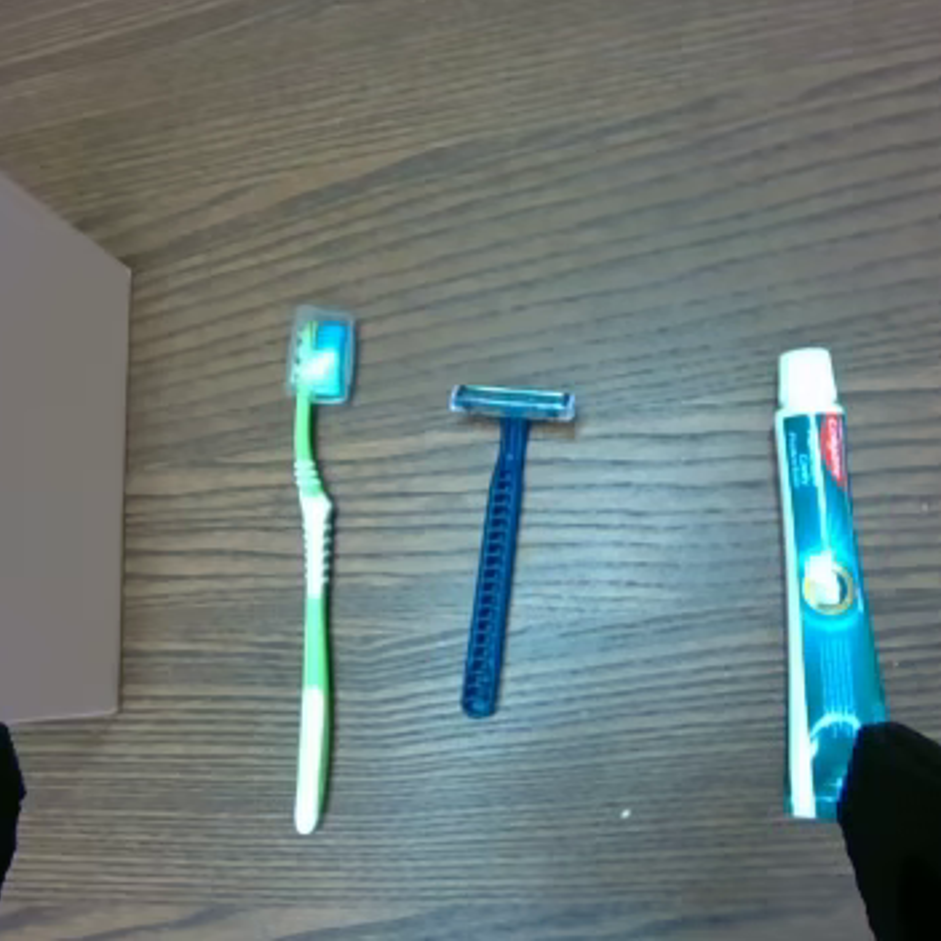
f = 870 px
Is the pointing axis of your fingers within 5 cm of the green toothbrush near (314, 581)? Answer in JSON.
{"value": false}
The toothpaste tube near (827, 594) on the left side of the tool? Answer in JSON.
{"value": false}
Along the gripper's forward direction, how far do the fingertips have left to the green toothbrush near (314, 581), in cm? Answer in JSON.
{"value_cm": 19}
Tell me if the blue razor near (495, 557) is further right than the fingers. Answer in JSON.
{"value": true}
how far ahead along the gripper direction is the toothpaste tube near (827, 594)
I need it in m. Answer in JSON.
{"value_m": 0.15}
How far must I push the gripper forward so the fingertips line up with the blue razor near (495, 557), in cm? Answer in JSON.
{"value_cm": 19}
